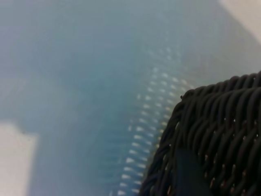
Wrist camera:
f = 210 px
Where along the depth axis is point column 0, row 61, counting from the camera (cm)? It's roughly 8.4 centimeters from the lens.
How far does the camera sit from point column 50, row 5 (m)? Maybe 0.097 meters.
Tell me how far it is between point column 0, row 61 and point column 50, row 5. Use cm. Estimated: 3.4 centimeters.
